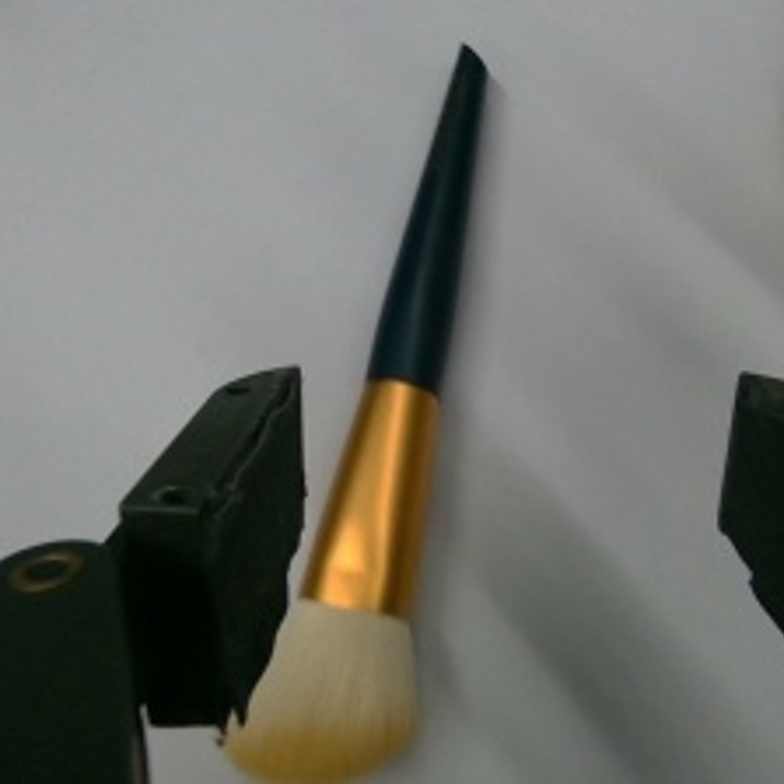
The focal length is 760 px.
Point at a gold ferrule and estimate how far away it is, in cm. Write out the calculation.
Location: (365, 551)
Endpoints: (354, 607), (410, 386)
Apparent size = √((410 - 354)² + (607 - 386)²) = 228 px
True size ≈ 4.5 cm
Depth = focal length · true size / apparent size = 760 · 4.5 / 228 = 15.0 cm
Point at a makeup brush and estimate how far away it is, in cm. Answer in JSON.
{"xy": [330, 722], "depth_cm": 13.4}
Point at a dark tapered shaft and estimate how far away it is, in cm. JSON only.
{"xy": [411, 337], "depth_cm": 16.5}
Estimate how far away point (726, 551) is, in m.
0.16
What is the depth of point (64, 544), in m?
0.07
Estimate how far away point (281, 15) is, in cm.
21.9
